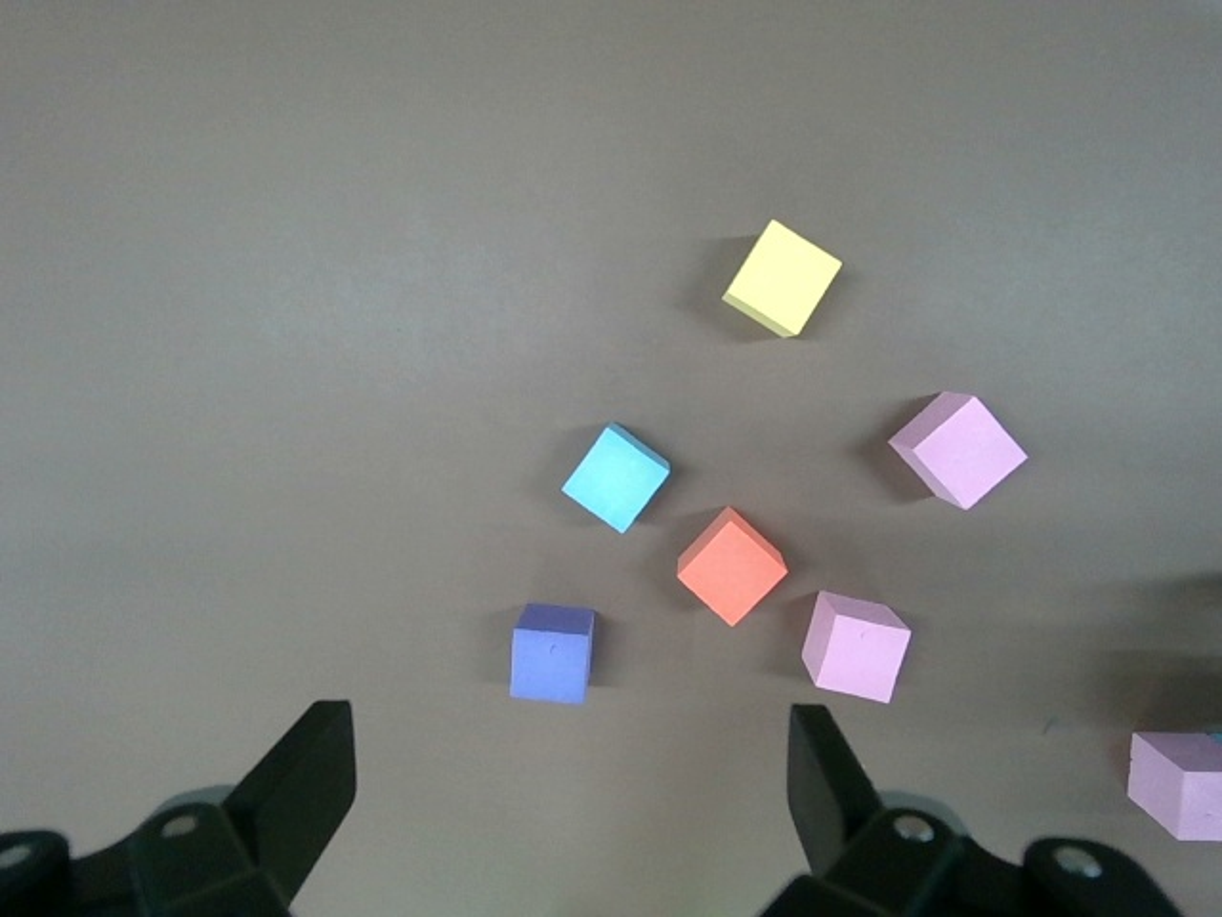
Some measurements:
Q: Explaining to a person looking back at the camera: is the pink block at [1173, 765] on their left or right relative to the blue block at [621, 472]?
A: Left
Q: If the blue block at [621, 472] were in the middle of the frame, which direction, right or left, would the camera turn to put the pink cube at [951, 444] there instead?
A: Right
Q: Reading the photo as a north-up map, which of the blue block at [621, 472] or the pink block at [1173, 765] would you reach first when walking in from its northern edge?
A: The blue block
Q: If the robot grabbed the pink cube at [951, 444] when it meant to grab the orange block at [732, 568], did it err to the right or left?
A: Right
